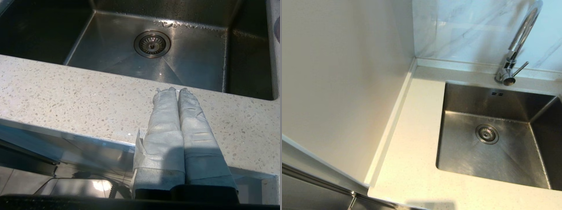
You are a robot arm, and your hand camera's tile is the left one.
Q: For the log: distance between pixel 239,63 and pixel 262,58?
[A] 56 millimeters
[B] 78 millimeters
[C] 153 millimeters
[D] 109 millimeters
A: D
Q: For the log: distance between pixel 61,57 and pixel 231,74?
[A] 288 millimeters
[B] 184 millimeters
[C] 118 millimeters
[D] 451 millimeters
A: D
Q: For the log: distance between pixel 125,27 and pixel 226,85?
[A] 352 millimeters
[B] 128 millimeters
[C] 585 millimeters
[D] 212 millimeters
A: A
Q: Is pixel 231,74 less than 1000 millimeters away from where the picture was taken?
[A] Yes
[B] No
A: A
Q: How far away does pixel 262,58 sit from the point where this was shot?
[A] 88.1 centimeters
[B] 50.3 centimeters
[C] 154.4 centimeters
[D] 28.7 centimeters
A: D
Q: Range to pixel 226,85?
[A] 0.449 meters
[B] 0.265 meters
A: A
